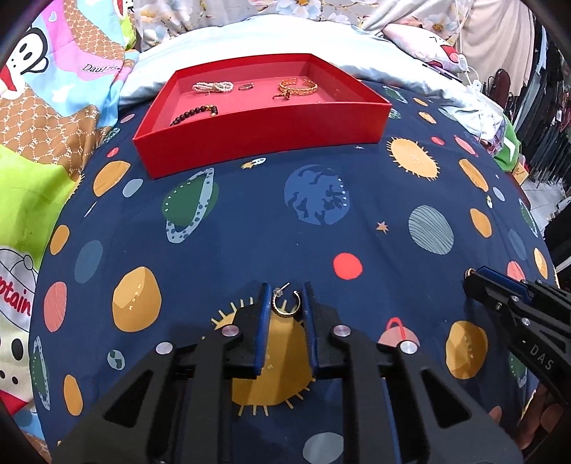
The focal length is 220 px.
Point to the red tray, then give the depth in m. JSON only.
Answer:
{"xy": [264, 131], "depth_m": 0.170}

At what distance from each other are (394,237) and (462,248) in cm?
7.3

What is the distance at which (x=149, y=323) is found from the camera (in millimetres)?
110

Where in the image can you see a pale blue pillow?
[285, 32]

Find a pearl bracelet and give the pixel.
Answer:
[212, 86]

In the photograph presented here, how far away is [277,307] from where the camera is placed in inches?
4.81

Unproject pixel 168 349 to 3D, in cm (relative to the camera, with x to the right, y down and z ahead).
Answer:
(-4.0, 4.1, 6.0)

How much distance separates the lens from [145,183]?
0.176 meters

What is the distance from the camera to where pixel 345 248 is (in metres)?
0.144

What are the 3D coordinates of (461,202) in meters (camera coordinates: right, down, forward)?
(0.182, -0.030, 0.172)

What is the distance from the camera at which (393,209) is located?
0.162 metres

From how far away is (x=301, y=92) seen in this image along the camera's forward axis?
0.894ft

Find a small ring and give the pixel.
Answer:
[246,86]

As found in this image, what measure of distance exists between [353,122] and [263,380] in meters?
0.214

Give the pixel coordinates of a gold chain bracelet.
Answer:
(298, 86)

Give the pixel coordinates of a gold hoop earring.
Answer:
(285,313)

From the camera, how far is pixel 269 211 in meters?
0.157

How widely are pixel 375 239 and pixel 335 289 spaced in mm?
49

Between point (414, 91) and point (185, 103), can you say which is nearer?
point (185, 103)

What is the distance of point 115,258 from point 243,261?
106 mm

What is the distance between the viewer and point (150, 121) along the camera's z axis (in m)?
0.171

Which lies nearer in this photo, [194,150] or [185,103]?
[194,150]

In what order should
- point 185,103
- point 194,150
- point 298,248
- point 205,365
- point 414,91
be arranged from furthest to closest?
point 414,91 → point 185,103 → point 194,150 → point 298,248 → point 205,365
